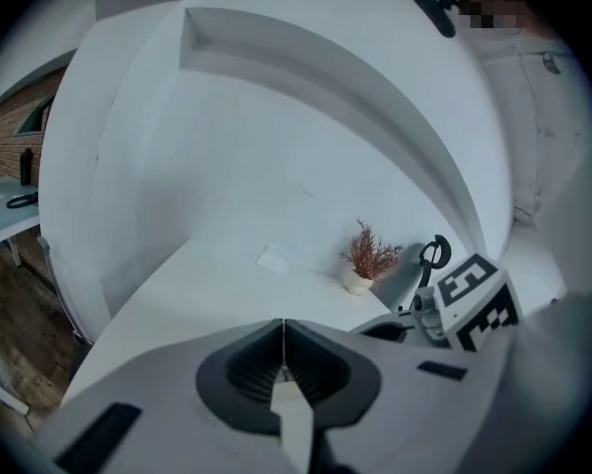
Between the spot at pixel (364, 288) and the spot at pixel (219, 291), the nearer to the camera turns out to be the spot at pixel (219, 291).
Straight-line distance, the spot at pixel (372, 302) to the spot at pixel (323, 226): 0.372 meters.
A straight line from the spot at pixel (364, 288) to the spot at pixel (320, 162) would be 0.497 meters long.
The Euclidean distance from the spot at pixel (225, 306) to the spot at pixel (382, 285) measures 0.851 meters.
